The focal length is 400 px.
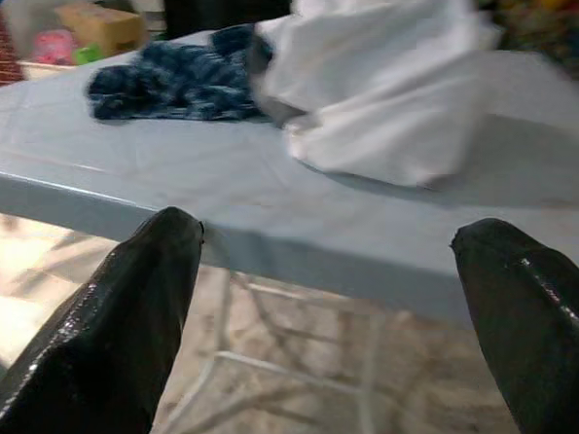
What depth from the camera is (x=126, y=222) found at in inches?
11.50

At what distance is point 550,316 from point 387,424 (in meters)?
0.901

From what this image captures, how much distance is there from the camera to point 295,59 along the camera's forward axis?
34.1 cm

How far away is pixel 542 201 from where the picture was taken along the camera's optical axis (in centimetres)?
30.0

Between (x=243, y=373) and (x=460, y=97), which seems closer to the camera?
(x=460, y=97)

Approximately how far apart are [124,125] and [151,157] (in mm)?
88

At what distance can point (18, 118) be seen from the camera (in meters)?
0.413

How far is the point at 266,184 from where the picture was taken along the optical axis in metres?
0.307

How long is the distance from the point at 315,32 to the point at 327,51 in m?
0.018

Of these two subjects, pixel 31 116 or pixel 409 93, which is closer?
pixel 409 93

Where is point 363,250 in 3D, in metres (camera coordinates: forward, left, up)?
(0.243, -0.045, -0.021)

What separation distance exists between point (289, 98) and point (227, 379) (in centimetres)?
76.6

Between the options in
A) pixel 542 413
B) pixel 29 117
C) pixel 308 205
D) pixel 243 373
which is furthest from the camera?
pixel 243 373

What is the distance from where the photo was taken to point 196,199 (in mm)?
285

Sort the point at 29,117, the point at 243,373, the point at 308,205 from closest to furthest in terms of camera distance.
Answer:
the point at 308,205 < the point at 29,117 < the point at 243,373

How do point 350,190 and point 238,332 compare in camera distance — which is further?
point 238,332

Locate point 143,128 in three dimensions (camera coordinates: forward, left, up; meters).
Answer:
(0.395, 0.146, 0.088)

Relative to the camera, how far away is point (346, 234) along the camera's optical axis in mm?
256

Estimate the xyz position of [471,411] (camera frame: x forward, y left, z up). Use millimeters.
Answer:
(860, -399, -427)

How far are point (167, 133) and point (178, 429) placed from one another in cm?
70.8

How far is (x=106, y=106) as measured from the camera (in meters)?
0.412

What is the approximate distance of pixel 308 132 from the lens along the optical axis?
1.121 ft

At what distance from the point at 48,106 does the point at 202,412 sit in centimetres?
70.3
